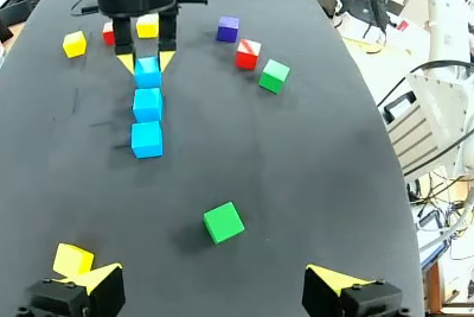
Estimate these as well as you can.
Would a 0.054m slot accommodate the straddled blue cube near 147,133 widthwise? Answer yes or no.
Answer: Yes
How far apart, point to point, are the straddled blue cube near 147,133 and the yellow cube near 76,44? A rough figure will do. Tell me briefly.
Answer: Between the straddled blue cube near 147,133 and the yellow cube near 76,44, the distance is 0.23m.
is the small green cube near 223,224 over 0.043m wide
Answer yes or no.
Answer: No
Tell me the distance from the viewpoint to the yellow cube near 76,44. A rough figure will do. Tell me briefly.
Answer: The yellow cube near 76,44 is at a depth of 0.32m.
